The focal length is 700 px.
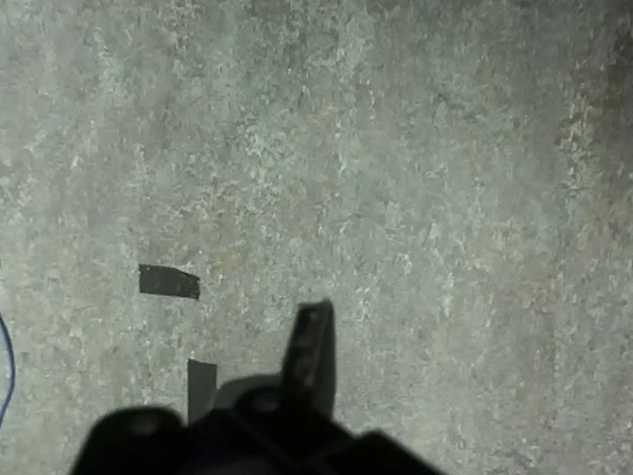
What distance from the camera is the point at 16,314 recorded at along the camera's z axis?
47.70 inches

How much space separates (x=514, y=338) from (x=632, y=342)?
0.177 meters

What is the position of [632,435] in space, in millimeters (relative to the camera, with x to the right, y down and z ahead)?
(496, 311, 1049)

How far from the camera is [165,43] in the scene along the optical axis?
3.407 ft

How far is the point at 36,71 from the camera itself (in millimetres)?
1090

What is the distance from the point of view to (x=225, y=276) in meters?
1.118

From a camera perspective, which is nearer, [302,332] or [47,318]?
[302,332]

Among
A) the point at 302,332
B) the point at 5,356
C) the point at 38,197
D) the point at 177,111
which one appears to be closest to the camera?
the point at 302,332

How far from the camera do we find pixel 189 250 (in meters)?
1.118

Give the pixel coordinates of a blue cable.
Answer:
[12,375]

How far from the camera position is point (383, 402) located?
112.3 centimetres

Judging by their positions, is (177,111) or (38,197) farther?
(38,197)

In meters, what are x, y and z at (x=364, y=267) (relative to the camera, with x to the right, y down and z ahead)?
(0.075, 0.047, 1.068)

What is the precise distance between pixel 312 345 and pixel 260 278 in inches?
38.40

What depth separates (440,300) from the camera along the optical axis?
3.470 feet

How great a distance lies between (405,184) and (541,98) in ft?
0.750

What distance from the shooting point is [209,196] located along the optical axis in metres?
1.087

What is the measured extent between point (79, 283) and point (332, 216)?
43.8 cm
